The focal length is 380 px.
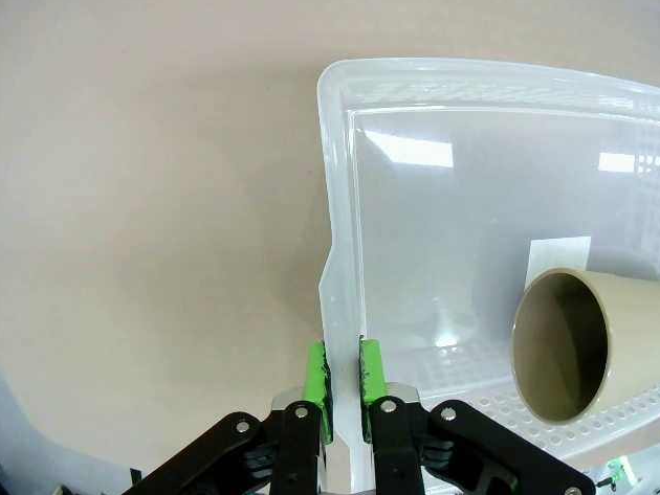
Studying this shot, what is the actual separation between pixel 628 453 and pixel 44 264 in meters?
0.634

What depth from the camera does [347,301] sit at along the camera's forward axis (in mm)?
133

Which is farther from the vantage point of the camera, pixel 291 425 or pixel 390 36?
pixel 390 36

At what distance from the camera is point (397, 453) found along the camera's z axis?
0.081 metres

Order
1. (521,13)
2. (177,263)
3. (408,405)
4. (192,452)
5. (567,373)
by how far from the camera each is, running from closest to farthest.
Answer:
(192,452), (408,405), (521,13), (567,373), (177,263)

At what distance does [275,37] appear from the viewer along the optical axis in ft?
0.612

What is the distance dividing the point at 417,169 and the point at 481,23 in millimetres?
95

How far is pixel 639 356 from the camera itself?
5.56 inches

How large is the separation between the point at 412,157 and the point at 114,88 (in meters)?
0.189

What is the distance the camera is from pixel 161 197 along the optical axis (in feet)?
0.740

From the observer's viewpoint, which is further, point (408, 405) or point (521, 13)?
point (521, 13)

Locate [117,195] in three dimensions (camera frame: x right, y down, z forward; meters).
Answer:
(-0.143, -0.036, 0.227)

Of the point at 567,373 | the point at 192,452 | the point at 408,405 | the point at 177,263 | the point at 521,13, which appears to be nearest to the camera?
the point at 192,452

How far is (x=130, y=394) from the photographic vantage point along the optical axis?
293 millimetres

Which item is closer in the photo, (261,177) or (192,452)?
(192,452)

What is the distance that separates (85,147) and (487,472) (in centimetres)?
27.9

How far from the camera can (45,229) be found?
0.241m

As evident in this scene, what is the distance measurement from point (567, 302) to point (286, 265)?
18.0 cm

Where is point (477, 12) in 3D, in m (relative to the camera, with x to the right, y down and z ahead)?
(0.082, -0.132, 0.172)

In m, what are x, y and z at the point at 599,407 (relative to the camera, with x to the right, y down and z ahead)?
(0.141, 0.083, 0.150)

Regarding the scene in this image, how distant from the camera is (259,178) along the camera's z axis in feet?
0.710

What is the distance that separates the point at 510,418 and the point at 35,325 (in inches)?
15.97

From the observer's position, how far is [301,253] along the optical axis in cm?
23.2
